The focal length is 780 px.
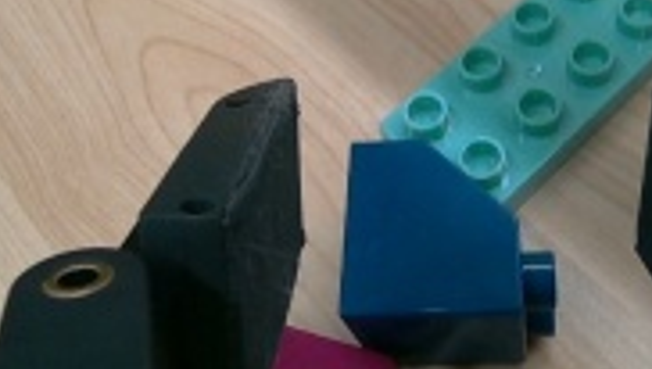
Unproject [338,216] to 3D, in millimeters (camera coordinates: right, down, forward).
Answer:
(3, 7, 167)

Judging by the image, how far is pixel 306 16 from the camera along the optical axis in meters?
0.194

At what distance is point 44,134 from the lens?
0.197 m

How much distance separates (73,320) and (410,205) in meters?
0.072

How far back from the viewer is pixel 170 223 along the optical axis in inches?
2.93

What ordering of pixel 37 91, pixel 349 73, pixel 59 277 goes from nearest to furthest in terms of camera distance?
pixel 59 277 → pixel 349 73 → pixel 37 91

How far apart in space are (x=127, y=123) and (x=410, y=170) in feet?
0.284

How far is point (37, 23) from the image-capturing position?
0.705 ft

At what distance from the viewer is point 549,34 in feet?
0.531

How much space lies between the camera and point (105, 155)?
0.190 meters

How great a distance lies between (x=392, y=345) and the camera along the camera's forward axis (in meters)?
0.134

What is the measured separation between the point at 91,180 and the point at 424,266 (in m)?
0.094

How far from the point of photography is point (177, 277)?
7.6 cm

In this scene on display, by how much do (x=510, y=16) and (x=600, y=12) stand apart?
0.066 feet

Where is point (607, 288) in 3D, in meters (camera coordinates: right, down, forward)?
(0.054, 0.020, 0.147)

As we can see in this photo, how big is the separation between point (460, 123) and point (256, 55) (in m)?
0.060

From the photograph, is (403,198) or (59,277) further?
(403,198)

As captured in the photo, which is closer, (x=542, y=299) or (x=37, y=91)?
(x=542, y=299)

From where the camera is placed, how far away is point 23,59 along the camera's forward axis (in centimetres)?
21.0

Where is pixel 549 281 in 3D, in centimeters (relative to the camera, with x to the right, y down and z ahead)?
(3.6, 1.6, 12.4)

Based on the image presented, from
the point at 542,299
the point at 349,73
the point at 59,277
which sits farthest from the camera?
the point at 349,73

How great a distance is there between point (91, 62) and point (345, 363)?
11.5 cm
